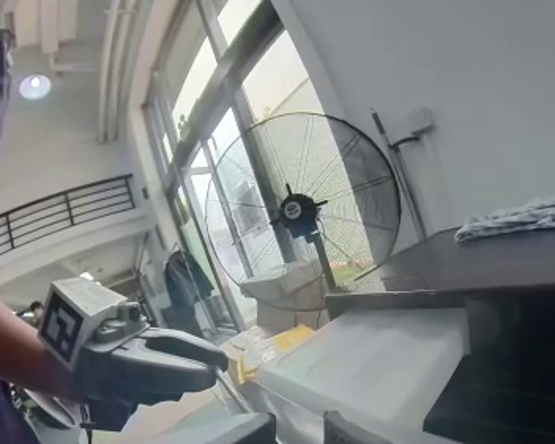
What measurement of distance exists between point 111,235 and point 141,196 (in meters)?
1.00

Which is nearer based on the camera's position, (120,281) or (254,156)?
(254,156)

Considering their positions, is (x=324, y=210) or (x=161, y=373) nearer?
(x=161, y=373)

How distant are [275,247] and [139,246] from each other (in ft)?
15.71

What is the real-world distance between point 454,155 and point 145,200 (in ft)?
15.86

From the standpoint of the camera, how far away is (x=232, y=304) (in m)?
3.39

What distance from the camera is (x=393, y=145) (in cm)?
88.4

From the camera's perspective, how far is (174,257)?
10.799 ft

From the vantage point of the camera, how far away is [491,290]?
0.469 ft

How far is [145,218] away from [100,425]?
211.07 inches

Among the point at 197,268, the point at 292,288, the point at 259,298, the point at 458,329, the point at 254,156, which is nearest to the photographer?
the point at 458,329

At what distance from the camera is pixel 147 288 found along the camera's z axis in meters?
5.12

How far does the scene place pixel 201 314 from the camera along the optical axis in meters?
3.50

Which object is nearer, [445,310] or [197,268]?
[445,310]

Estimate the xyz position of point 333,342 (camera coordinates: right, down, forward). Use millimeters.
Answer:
(59, 126, 224)

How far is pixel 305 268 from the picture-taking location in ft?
4.81

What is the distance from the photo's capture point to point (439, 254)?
337 mm

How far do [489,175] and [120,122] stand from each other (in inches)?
238.85

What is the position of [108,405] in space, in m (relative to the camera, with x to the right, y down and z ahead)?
(-0.187, 0.176, 0.172)

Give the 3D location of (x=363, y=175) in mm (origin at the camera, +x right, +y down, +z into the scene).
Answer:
(367, -214, 1029)

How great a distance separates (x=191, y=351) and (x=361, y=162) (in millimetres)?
1007

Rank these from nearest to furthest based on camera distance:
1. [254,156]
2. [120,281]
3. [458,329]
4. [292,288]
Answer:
[458,329]
[292,288]
[254,156]
[120,281]

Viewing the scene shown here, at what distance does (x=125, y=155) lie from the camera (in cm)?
506.5
